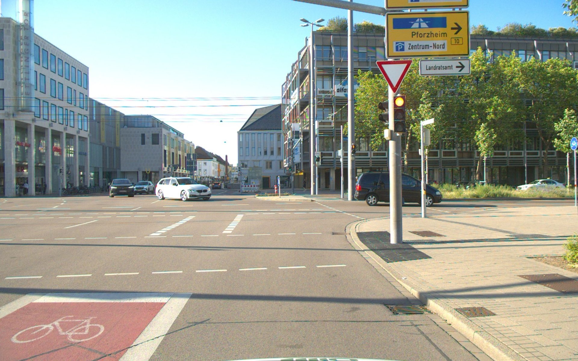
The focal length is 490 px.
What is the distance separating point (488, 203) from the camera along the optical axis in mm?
26369

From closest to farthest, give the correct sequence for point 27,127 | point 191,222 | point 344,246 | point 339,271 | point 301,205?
point 339,271 → point 344,246 → point 191,222 → point 301,205 → point 27,127

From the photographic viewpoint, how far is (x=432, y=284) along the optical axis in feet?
22.7

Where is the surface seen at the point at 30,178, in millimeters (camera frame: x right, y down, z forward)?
(-35241, 168, 65187)

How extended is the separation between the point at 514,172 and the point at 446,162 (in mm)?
13284

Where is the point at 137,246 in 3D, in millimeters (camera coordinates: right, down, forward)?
(-3416, 1443, 10621)

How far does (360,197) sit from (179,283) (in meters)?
19.3

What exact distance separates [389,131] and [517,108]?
16145 millimetres

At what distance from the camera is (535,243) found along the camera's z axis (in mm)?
10369

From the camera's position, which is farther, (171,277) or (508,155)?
(508,155)

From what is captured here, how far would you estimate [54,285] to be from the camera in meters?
6.84

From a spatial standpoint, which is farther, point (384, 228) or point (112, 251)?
point (384, 228)

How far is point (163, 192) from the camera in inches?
1262

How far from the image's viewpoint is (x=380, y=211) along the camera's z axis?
2195 centimetres

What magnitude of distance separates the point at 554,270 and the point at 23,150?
75.3 m

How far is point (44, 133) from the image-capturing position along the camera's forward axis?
7573 cm

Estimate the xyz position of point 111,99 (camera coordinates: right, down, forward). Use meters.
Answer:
(-12.30, -5.06, 32.87)

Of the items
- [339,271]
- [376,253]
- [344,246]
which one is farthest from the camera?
[344,246]

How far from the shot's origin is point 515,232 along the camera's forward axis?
498 inches

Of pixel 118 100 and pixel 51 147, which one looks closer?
pixel 118 100

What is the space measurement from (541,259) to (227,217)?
490 inches

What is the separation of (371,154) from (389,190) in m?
41.8

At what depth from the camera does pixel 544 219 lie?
16191mm
